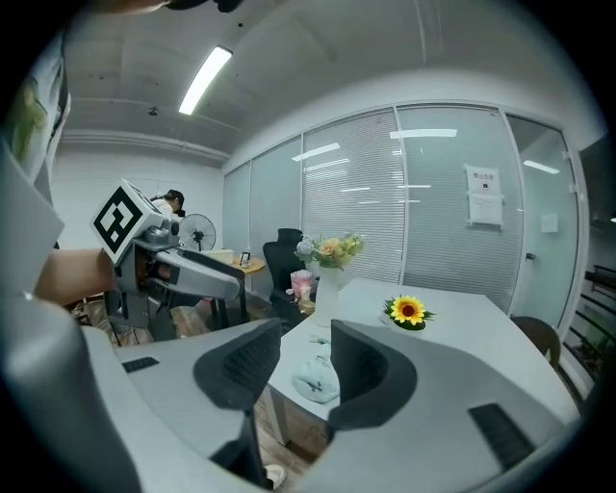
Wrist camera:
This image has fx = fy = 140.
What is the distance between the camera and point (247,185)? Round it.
~7ft
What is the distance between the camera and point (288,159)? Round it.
~6ft
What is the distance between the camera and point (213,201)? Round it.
~9ft
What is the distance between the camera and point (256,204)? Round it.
~7ft
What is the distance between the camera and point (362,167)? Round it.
~4ft
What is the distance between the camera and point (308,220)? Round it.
~5ft
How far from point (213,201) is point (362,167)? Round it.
~9ft
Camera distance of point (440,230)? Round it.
~3ft
